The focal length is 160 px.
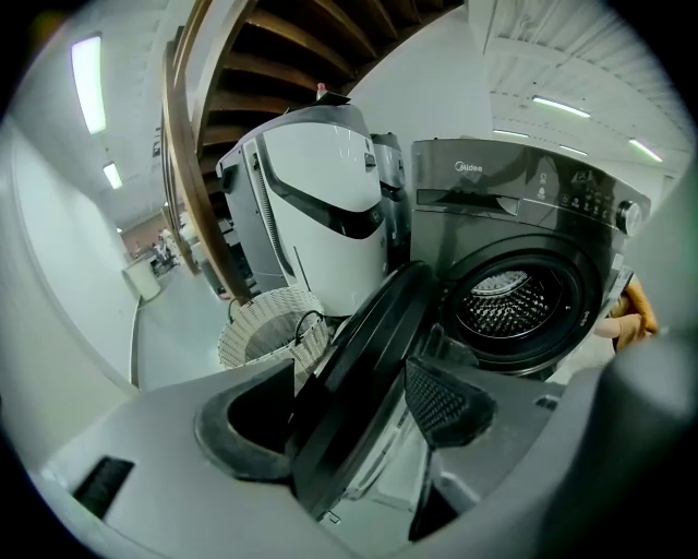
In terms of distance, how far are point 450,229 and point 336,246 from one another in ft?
1.23

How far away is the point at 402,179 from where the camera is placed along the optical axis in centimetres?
111.0

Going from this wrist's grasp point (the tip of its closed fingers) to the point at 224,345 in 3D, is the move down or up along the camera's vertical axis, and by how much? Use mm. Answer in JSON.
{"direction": "down", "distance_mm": 185}

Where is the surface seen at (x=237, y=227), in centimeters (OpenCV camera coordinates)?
(-54.3, -24.6, 67.7)

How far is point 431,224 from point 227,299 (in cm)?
177.5

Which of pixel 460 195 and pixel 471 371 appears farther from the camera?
pixel 460 195

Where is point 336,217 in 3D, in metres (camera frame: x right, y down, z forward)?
(-0.048, -0.204, 0.527)

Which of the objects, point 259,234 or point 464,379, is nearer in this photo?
point 464,379

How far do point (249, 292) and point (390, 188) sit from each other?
4.506 ft

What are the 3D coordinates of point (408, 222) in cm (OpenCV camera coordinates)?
(46.9, -46.5, 126.5)

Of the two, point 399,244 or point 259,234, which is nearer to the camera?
point 259,234

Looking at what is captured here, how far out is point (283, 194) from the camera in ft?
1.63

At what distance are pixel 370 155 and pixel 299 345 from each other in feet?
2.44

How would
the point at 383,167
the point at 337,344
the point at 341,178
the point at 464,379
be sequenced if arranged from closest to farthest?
the point at 464,379
the point at 337,344
the point at 341,178
the point at 383,167

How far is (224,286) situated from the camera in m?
1.19

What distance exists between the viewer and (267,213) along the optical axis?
54.9cm

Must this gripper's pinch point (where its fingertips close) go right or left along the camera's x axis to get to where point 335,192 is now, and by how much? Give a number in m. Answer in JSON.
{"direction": "left", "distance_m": 0.059}

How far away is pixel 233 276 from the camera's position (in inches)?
44.67

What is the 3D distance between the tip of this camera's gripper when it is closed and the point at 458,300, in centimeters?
35.6

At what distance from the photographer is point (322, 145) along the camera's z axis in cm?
42.0

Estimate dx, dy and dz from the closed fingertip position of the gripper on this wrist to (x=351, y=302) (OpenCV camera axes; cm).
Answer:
(-0.5, 4.9, 58.6)

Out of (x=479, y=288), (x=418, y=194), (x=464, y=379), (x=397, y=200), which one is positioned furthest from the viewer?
(x=397, y=200)

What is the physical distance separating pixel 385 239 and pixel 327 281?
1.333 feet

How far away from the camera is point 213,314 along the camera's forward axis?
1.26 meters

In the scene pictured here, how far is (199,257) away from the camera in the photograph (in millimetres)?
1142

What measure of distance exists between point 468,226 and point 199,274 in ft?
10.58

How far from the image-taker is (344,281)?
0.64 m
